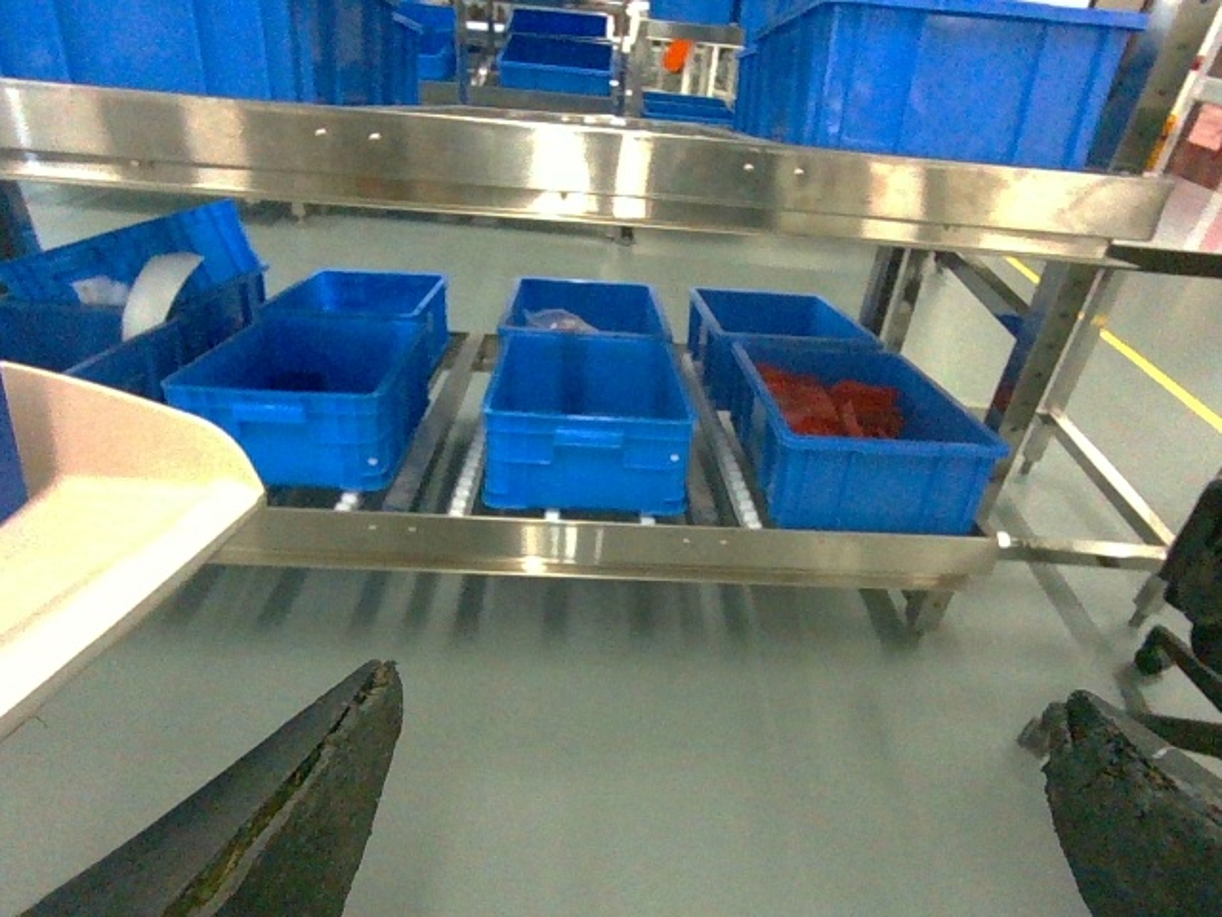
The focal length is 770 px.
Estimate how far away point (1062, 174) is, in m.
0.853
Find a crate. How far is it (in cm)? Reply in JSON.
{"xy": [600, 392], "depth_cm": 152.4}
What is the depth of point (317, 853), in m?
0.080
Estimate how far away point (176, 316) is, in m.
1.446
